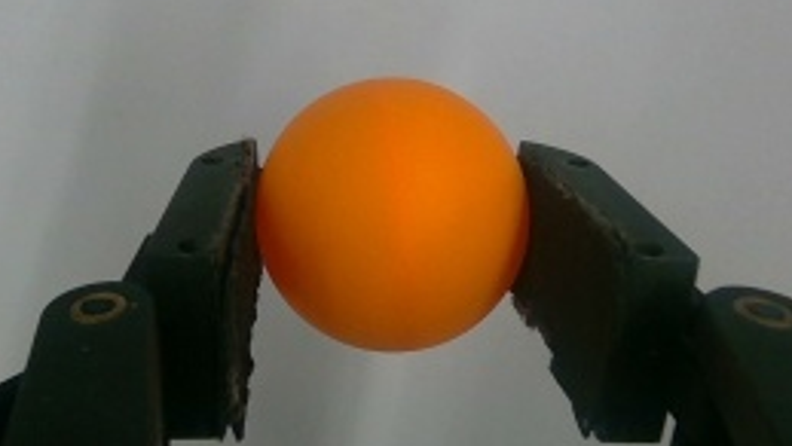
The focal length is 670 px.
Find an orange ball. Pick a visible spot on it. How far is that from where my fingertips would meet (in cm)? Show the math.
Where the fingertips would meet: at (386, 197), depth ≈ 11.4 cm
Orange ball: at (389, 178), depth ≈ 7.9 cm
Ahead = object depth − fingertip depth = 7.9 − 11.4 = -3.5 cm
Right of the fingertips ≈ -0.3 cm
Down from the fingertips ≈ -0.4 cm
Distance = √(ahead² + right² + down²) = √((-3.5)² + (-0.3)² + (-0.4)²) = 3.5 cm
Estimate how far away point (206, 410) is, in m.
0.074
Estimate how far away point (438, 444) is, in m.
0.188
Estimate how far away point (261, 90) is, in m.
0.214
